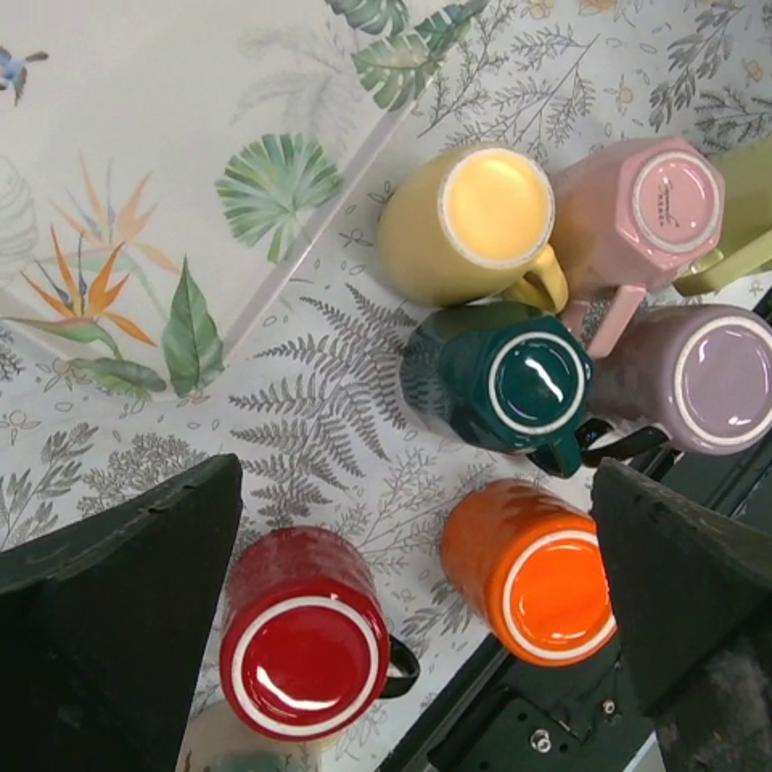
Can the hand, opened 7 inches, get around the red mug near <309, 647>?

Yes

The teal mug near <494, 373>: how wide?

The real width of the teal mug near <494, 373> is roughly 2.8 inches.

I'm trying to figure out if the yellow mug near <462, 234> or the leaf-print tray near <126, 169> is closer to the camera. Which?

In the depth comparison of the yellow mug near <462, 234> and the leaf-print tray near <126, 169>, the closer one is the yellow mug.

